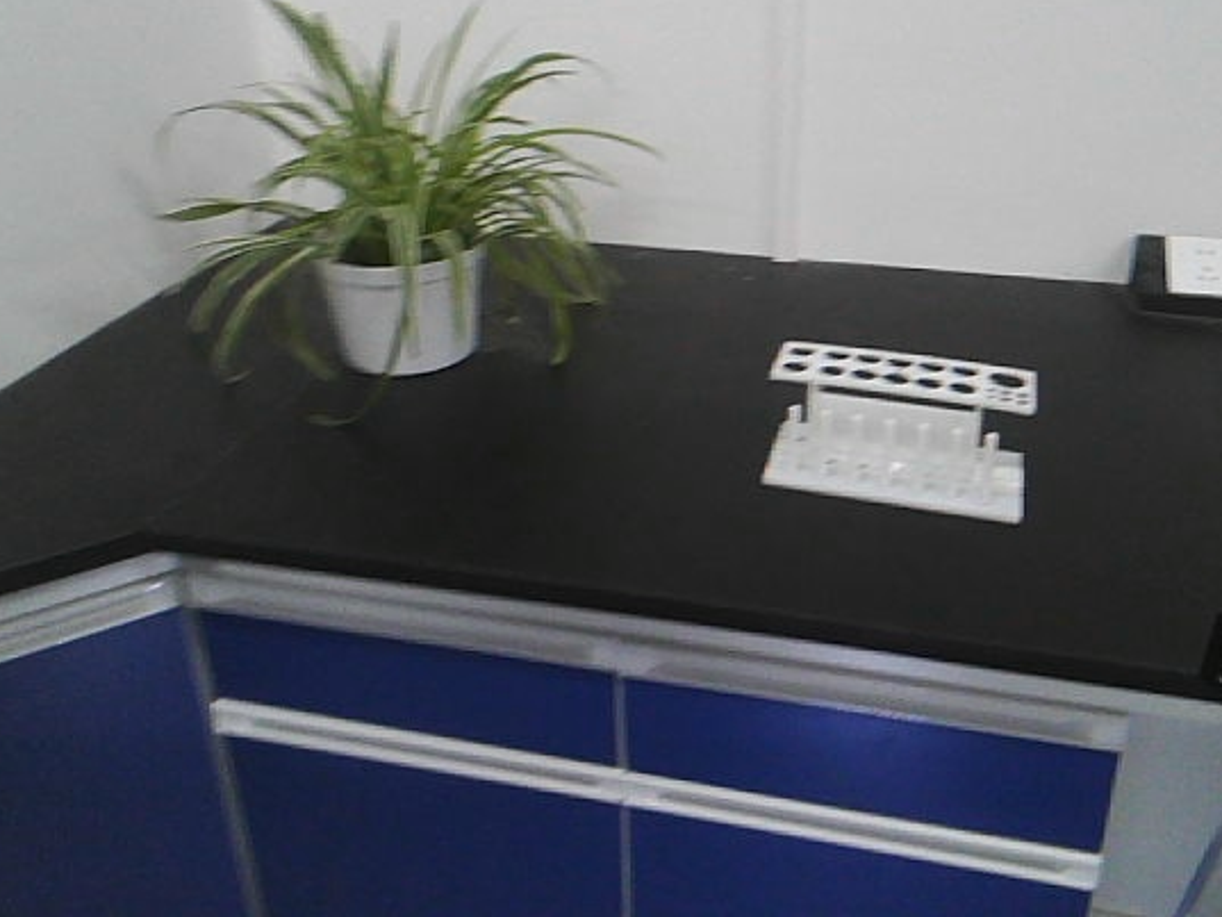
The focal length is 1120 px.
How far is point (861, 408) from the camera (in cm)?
96.9
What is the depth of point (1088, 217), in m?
1.387
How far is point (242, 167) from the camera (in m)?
1.558
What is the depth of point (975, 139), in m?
1.367
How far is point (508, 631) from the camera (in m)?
0.911
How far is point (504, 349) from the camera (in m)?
1.234
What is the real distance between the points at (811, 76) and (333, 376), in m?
0.672
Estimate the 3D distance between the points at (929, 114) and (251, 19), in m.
0.915
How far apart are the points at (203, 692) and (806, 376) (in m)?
0.620
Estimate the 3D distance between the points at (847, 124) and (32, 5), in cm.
90.4
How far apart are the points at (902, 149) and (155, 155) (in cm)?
91.9
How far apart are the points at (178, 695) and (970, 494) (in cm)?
74.1
